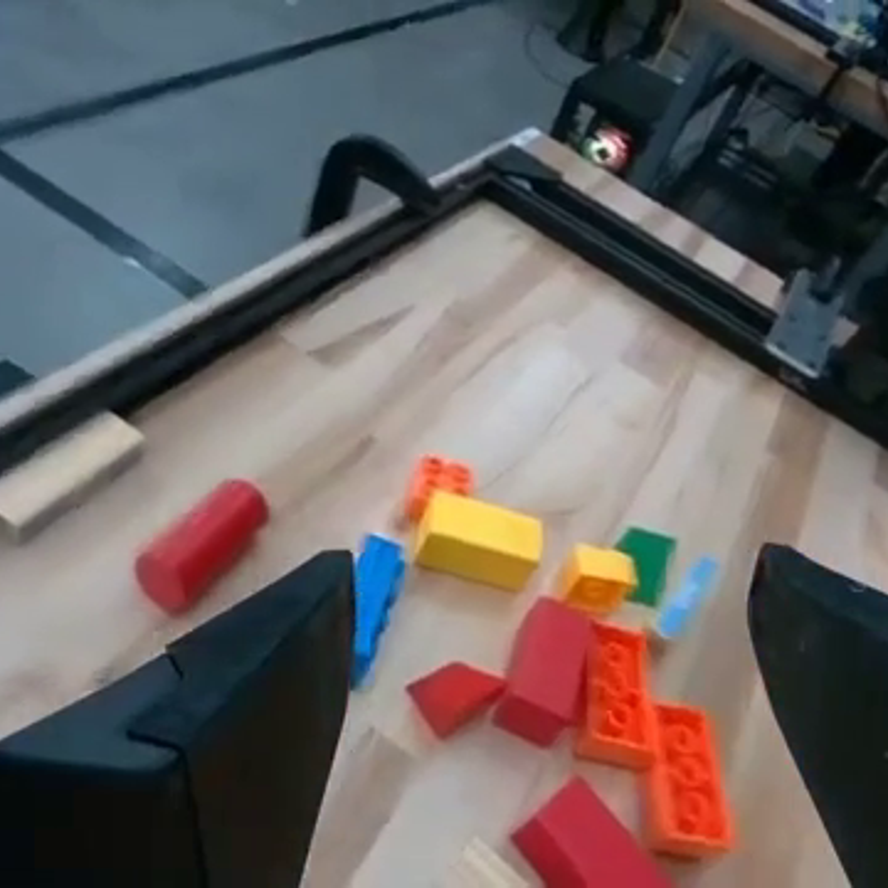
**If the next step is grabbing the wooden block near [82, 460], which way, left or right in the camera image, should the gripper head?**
left

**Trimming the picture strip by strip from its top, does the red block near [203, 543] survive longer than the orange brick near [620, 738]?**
no

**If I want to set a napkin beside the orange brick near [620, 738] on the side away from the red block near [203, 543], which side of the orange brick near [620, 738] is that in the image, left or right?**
right

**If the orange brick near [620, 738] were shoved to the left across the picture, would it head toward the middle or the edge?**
the middle

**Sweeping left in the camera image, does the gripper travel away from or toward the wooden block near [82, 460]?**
toward

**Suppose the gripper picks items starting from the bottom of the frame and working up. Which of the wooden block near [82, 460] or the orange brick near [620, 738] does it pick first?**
the orange brick

